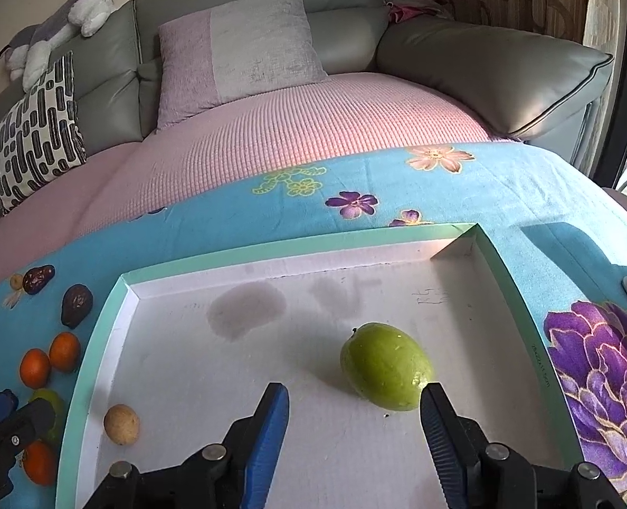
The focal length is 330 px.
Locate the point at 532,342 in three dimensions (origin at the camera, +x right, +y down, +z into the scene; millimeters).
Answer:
(121, 45, 145)

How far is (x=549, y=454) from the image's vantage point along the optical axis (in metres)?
0.111

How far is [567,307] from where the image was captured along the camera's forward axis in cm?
17.4

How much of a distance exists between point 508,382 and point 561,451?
2.12 inches

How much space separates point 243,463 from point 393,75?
86.2 centimetres

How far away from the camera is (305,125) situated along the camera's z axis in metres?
0.462

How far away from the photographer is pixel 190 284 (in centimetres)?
24.9

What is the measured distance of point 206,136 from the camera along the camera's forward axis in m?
0.522

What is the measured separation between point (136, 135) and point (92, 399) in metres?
0.909

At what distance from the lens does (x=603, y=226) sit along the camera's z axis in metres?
0.229

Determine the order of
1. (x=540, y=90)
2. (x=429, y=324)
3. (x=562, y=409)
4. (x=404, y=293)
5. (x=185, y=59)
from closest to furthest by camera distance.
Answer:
(x=562, y=409)
(x=429, y=324)
(x=404, y=293)
(x=540, y=90)
(x=185, y=59)

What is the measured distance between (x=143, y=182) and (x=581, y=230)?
1.882 ft

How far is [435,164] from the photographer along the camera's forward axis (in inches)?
13.22

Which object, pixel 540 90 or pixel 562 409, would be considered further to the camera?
pixel 540 90

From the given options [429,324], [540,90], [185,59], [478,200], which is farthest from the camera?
[185,59]

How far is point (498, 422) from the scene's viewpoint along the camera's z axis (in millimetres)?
135

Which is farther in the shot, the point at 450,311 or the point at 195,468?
the point at 450,311

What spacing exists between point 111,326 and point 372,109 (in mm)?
456

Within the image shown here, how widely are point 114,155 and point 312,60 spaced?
57.1 cm

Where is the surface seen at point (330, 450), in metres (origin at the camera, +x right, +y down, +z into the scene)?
(0.007, 0.100, 0.145)

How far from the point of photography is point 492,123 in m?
0.437

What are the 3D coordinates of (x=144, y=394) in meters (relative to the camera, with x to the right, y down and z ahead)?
(-0.121, 0.090, 0.188)

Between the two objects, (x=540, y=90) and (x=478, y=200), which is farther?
(x=540, y=90)
